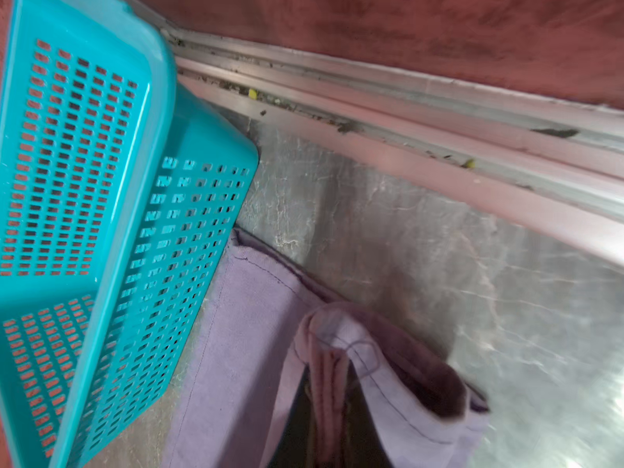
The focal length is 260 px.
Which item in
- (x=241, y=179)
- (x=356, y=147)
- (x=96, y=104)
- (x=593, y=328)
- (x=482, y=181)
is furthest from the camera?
(x=96, y=104)

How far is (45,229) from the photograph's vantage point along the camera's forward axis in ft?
1.062

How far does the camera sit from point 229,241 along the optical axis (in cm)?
24.3

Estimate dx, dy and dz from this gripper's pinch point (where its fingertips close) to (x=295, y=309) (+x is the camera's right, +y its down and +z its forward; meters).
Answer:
(-0.016, 0.007, 0.115)

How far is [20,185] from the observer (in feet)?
0.953

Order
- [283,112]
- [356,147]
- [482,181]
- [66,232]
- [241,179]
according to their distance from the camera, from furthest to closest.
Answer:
[66,232] → [283,112] → [241,179] → [356,147] → [482,181]

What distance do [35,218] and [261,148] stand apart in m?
0.288

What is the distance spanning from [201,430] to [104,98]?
1.127ft

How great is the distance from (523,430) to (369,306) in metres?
0.098

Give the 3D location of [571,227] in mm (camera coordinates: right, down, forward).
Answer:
(134, -3, 129)

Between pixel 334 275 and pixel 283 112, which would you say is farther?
pixel 283 112

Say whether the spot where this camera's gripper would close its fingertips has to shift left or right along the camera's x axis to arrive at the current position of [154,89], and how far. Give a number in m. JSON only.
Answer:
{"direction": "left", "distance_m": 0.074}

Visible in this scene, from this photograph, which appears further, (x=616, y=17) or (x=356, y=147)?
(x=356, y=147)

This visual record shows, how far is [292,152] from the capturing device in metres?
0.211

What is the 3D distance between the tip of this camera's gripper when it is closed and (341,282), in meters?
0.098

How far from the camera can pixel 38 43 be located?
24.8 cm

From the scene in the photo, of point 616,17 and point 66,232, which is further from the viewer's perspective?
point 66,232

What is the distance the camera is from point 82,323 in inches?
13.60

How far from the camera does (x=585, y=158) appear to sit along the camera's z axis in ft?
0.485

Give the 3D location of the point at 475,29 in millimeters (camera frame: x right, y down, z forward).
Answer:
(86, -101, 132)

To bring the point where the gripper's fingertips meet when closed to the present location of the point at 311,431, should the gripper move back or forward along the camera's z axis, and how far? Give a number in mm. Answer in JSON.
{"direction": "back", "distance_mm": 28}

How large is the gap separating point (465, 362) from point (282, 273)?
0.449 ft

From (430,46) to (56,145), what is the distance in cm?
37.0

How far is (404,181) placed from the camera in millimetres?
164

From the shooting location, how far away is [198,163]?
0.166 meters

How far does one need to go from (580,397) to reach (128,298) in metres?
0.255

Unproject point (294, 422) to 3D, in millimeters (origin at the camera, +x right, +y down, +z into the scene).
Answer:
(-4, 45, 68)
